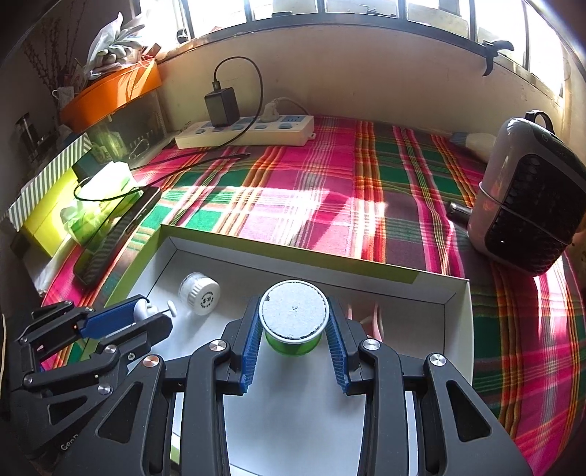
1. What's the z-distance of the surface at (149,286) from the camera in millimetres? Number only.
167
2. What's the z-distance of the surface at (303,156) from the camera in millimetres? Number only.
282
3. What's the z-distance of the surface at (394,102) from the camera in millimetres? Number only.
314
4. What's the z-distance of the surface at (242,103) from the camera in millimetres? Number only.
389
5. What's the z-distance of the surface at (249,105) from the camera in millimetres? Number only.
391
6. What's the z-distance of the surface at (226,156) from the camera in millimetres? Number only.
308
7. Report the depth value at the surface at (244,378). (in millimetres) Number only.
68
